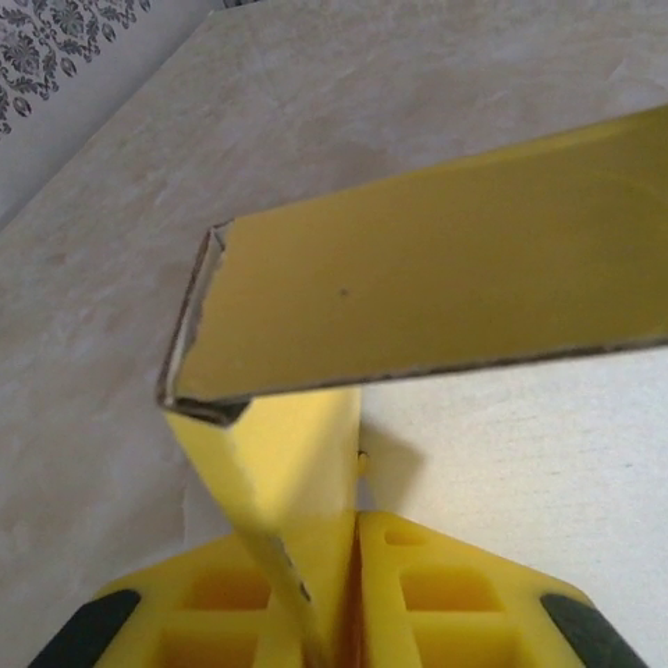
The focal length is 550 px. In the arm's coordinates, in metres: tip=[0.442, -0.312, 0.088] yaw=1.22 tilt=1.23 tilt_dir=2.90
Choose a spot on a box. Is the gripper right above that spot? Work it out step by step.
Box: at (498, 265)
Where the gripper would land: (340, 538)
Error right in the image ≈ 0.032 m
Error up in the image ≈ -0.005 m (measured in the arm's xy plane; from this camera angle, the point appears above the landing spot)
Image right, in the arm's axes = (cos(yaw), sin(yaw)) = (cos(1.22), sin(1.22)) = (0.344, 0.939)
Image up, in the arm's axes = (-sin(yaw), cos(yaw)) = (-0.939, 0.344)
Move = error right * image right + error up * image up = 0.032 * (0.344, 0.939) + (-0.005) * (-0.939, 0.344) = (0.016, 0.028) m
Goal = tip + move = (0.442, -0.312) + (0.016, 0.028) = (0.458, -0.284) m
Distance to move = sqrt(0.016^2 + 0.028^2) = 0.032 m
Lined up (within 0.02 m)? 0.032 >= 0.02, so no
